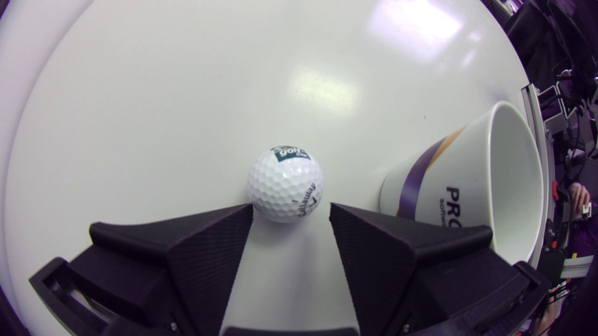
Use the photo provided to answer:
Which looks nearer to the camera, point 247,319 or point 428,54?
point 247,319

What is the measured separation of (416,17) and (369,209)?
264mm

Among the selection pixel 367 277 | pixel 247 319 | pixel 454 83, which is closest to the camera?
pixel 367 277

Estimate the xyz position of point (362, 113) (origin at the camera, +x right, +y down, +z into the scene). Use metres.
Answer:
(0.058, -0.032, 0.161)

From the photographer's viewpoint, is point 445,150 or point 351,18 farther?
point 351,18

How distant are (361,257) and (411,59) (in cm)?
20.3

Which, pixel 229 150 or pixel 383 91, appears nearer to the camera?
pixel 229 150

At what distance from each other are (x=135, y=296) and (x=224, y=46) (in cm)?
18.7

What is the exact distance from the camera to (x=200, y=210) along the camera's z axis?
13.3 centimetres

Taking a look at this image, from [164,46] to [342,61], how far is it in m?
0.172

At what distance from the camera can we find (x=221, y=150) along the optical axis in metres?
0.144

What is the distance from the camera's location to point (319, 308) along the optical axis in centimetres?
12.2

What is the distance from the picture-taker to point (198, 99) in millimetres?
152

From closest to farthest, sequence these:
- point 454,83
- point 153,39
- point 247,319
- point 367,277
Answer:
point 367,277 < point 247,319 < point 153,39 < point 454,83

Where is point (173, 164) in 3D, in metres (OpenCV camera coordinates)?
(-0.085, 0.008, 0.139)

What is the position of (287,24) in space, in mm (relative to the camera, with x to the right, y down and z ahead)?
(-3, -124, 178)

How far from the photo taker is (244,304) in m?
0.119

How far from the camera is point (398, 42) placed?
0.617ft

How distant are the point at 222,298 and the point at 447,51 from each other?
33.8 cm

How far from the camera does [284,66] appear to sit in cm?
16.5

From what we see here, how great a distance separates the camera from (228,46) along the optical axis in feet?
0.545

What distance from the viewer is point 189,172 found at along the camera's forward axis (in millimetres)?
138

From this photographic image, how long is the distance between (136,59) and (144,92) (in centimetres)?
4.9
